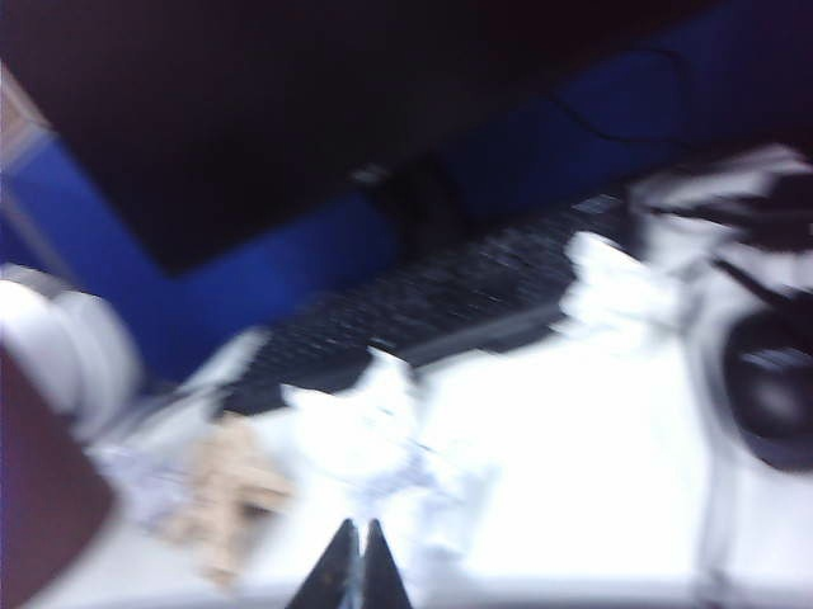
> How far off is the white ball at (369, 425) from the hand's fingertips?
The distance from the fingertips to the white ball at (369, 425) is 22.5 cm.
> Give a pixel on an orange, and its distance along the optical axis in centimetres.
I don't see an orange.
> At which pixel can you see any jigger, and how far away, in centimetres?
I don't see any jigger in this image.
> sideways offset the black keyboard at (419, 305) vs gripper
For the fingers to line up with the black keyboard at (419, 305), the hand should shift 0.6 cm right.
